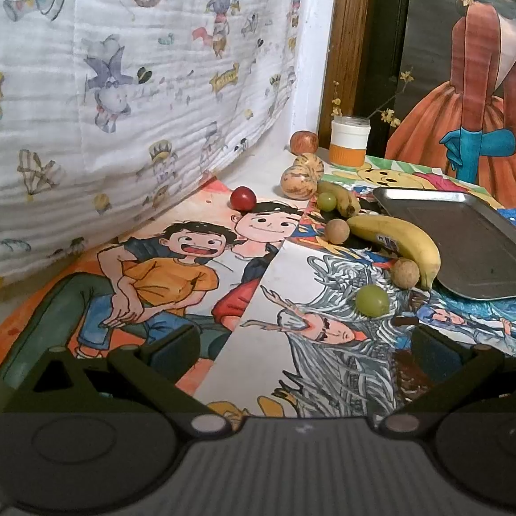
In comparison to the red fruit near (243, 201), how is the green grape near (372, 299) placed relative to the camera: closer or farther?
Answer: Closer
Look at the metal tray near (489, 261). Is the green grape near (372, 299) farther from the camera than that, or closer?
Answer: Closer
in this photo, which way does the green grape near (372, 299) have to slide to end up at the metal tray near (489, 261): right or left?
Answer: Right
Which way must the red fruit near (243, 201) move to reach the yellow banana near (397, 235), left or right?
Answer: Right
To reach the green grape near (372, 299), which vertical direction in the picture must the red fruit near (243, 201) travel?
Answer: Down
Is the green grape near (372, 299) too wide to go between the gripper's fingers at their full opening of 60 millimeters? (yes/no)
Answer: No
